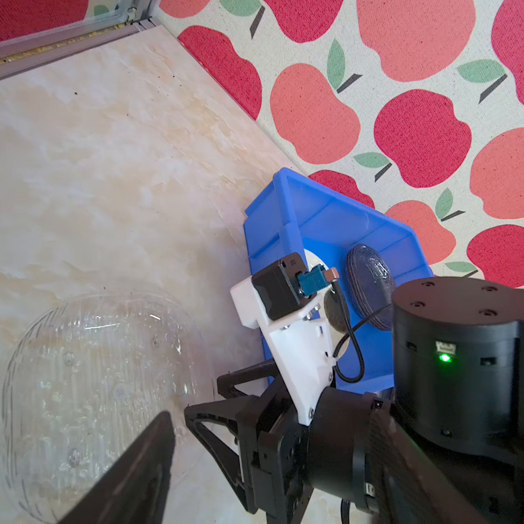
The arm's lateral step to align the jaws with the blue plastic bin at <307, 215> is 0.054 meters to the right.
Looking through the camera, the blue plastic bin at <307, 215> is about 0.426 meters away.
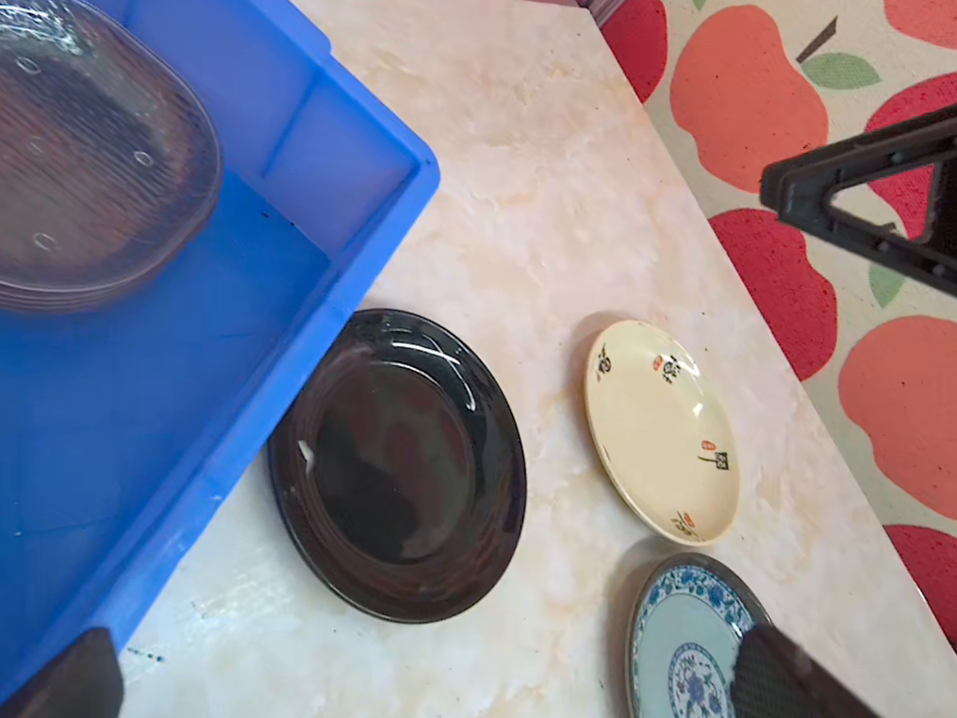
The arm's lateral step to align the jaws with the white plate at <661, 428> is 0.175 meters to the right.
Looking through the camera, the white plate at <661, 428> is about 0.467 meters away.
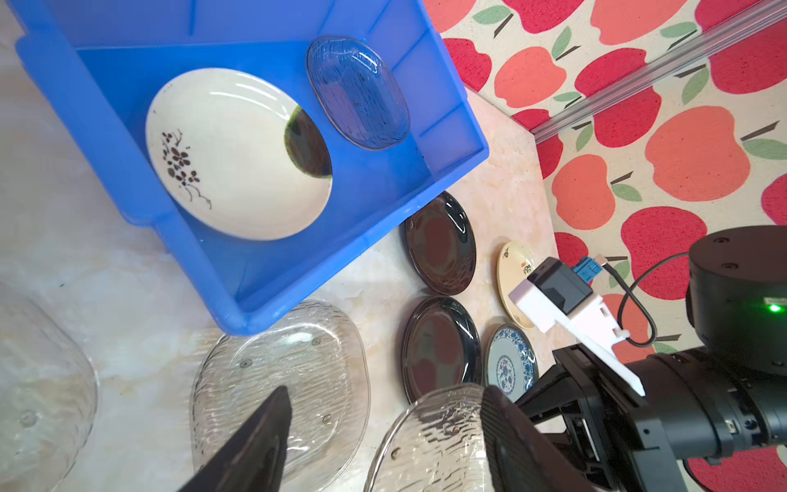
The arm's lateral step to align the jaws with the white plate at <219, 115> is 0.148 meters to the left.
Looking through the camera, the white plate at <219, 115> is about 0.249 meters away.
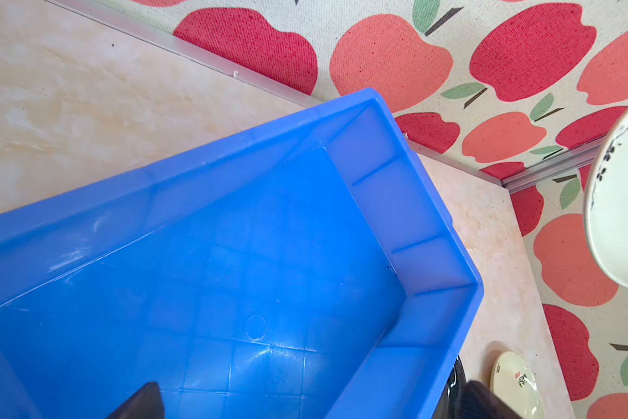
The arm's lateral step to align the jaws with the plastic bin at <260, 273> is 0.047 meters to the left.
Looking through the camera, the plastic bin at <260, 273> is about 0.287 meters away.
